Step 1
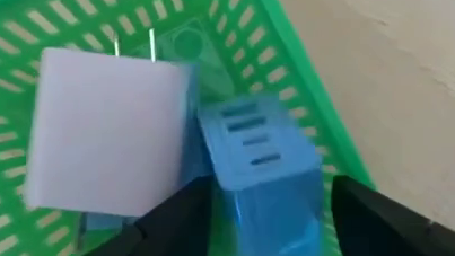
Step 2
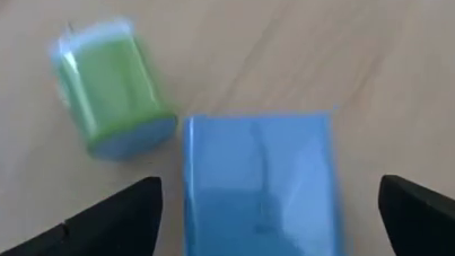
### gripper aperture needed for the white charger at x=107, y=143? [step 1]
4.1 cm

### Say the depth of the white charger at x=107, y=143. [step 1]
9.9 cm

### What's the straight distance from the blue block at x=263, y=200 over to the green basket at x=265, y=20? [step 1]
5.2 cm

